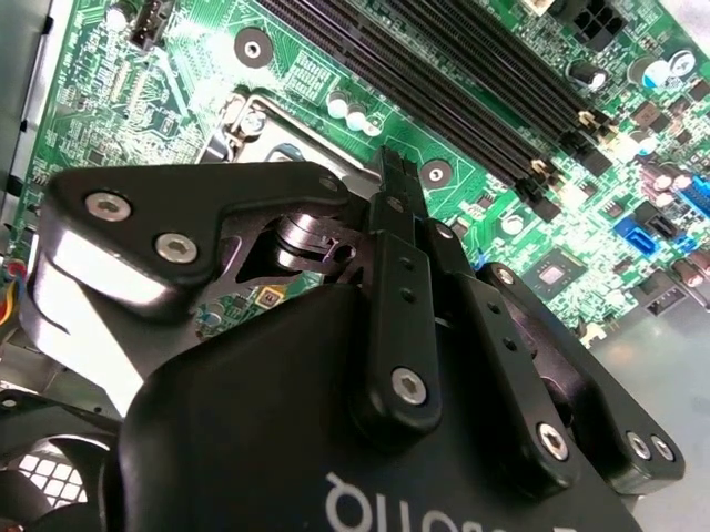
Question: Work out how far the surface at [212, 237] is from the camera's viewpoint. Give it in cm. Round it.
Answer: 8 cm.

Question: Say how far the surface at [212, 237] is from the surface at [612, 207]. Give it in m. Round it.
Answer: Best guess: 0.16 m.

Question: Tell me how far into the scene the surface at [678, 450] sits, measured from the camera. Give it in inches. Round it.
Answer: Somewhere near 4 in.

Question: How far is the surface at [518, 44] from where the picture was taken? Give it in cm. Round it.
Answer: Close to 13 cm.

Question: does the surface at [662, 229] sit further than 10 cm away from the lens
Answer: Yes

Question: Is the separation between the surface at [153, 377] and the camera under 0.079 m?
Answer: Yes

